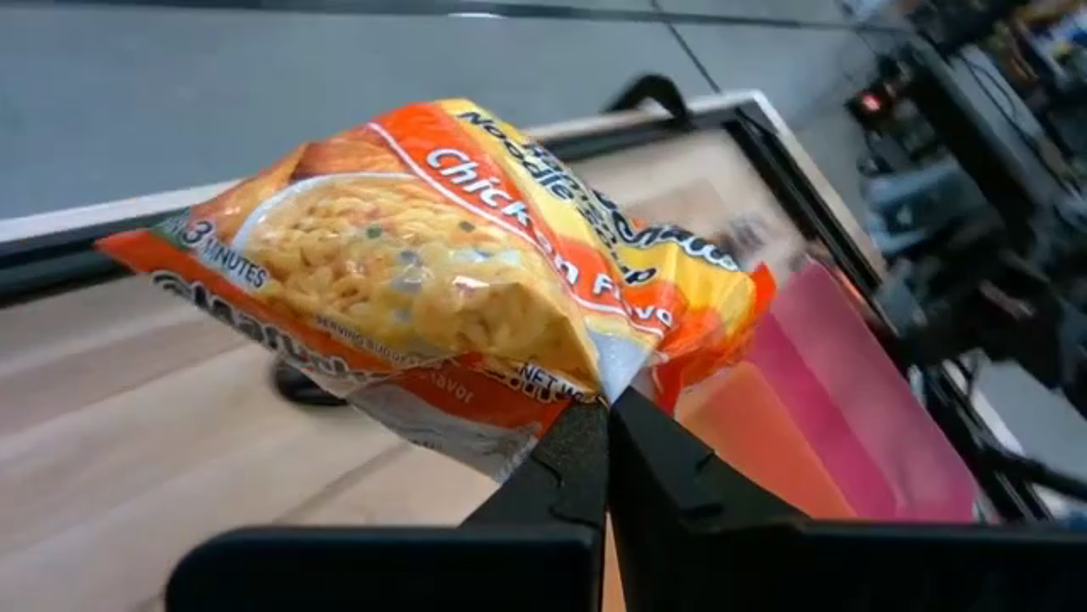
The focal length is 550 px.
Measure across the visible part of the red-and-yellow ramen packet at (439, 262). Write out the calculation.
Actual size: about 7.1 cm
Opposite edges: (357, 404), (516, 131)
Size in the image = sqrt((516 - 357)^2 + (404 - 131)^2) = 316 px
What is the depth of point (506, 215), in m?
0.111
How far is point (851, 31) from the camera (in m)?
4.837
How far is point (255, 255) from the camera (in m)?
0.103
